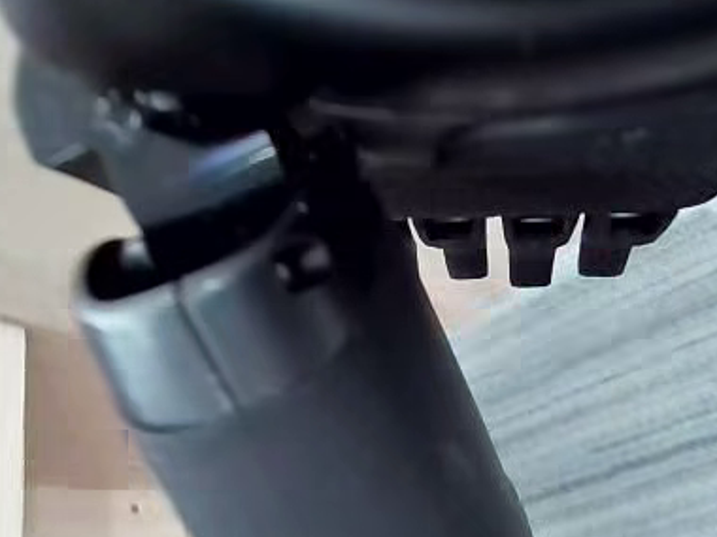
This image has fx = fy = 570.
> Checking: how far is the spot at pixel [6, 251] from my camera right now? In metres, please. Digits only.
0.399
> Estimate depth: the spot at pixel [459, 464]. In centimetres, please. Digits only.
5.8
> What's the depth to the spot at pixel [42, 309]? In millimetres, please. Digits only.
445
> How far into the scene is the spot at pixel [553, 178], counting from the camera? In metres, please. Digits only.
0.062
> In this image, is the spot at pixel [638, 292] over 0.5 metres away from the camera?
Yes
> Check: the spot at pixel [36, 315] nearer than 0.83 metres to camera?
Yes
